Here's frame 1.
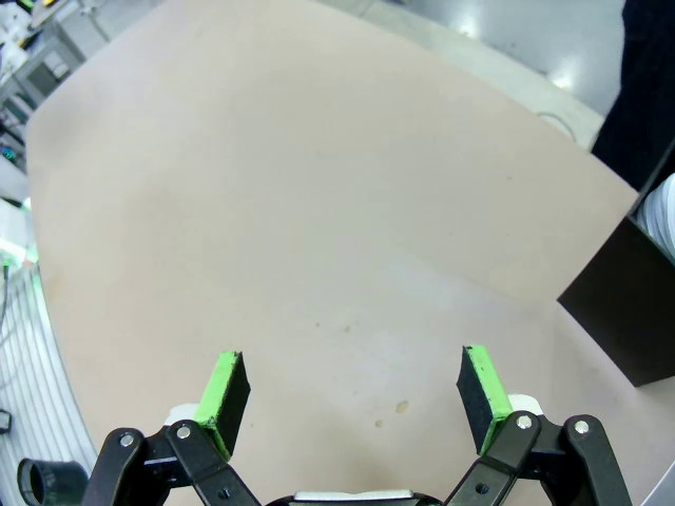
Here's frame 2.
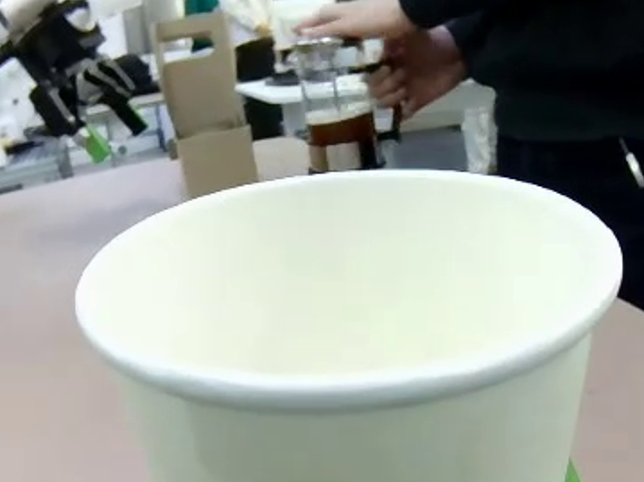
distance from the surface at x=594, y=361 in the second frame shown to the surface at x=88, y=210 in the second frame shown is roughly 68.1 centimetres
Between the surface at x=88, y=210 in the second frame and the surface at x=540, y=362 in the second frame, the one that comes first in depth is the surface at x=540, y=362 in the second frame.
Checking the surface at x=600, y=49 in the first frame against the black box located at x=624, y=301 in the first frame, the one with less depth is the black box located at x=624, y=301 in the first frame.
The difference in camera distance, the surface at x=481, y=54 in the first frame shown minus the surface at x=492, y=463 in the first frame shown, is 160.3 centimetres.
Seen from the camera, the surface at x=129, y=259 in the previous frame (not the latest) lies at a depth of 40.7 centimetres.
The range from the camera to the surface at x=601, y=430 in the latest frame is 29.2 centimetres.
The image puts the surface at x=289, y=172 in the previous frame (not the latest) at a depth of 40.2 centimetres.
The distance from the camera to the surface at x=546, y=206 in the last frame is 10.8 centimetres.
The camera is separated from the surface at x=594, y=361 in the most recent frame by 35.2 centimetres.
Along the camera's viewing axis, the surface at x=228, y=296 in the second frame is 12.7 centimetres out.
